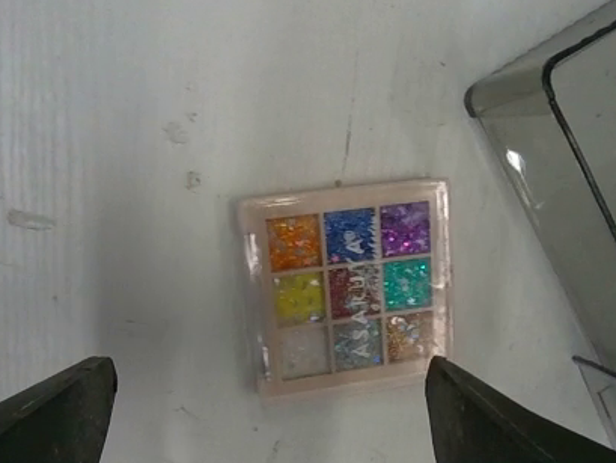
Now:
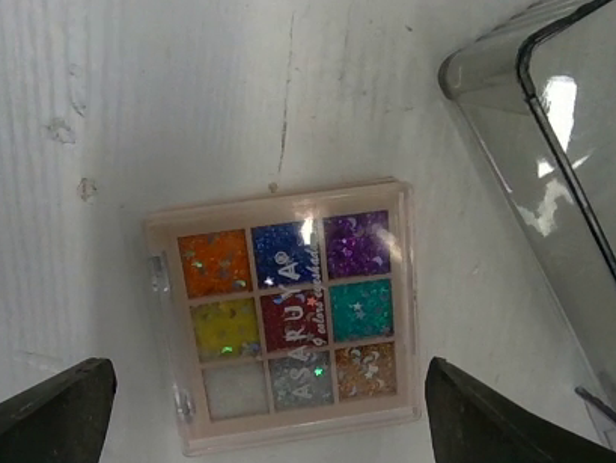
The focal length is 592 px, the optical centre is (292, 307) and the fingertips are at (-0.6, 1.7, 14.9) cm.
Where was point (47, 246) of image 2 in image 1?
[155, 227]
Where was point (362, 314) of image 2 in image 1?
[407, 287]
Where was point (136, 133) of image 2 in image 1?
[234, 137]
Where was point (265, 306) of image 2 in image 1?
[331, 279]
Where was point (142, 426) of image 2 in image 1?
[222, 387]
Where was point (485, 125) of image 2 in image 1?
[500, 138]
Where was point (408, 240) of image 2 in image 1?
[443, 226]
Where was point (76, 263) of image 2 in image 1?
[178, 242]
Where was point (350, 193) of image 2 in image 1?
[400, 187]
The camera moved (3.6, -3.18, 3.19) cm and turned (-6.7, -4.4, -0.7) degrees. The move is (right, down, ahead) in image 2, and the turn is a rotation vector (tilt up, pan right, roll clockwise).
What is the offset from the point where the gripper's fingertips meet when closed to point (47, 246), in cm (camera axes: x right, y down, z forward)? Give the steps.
Match in image 1: (155, 227)
Lens distortion: small
With the camera's turn undone = (155, 227) rotated by (6.7, 4.4, 0.7) degrees = (201, 155)
Disparity in x = 201 - 47 = 154 px
Pixels from centre = 201 - 292 = -91 px
Depth = (focal length * move right - pixels from centre * move ahead) / disparity = (592 * 3.6 - (-91) * 3.19) / 154 = (2131.2 - (-290.29)) / 154 = 2421.49 / 154 = 15.7 cm
Right of the camera = (x - centre x) * depth / focal length = (47 - 292) * 15.7 / 592 = -6.5 cm
Down from the camera = (y - centre y) * depth / focal length = (246 - 307) * 15.7 / 592 = -1.6 cm
Offset = (right, down, depth) - fingertips = (-6.5, -1.6, 15.7) - (-0.6, 1.7, 14.9) = (-5.9, -3.3, 0.8) cm
Between the fingers? no
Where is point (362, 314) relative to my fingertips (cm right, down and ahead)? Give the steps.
Match in image 1: (407, 287)
Lens distortion: small
With the camera's turn undone = (407, 287) rotated by (6.7, 4.4, 0.7) degrees = (457, 218)
Disparity in y = 218 - 314 = -96 px
Pixels from centre = 218 - 307 = -89 px
Depth = (focal length * move down - pixels from centre * move ahead) / disparity = (592 * (-3.18) - (-89) * 3.19) / (-96) = (-1882.56 - (-283.91)) / (-96) = -1598.65 / (-96) = 16.7 cm
Right of the camera = (x - centre x) * depth / focal length = (362 - 292) * 16.7 / 592 = 2.0 cm
Down from the camera = (y - centre y) * depth / focal length = (314 - 307) * 16.7 / 592 = 0.2 cm
Offset = (right, down, depth) - fingertips = (2.0, 0.2, 16.7) - (-0.6, 1.7, 14.9) = (2.6, -1.5, 1.8) cm
Between the fingers? no
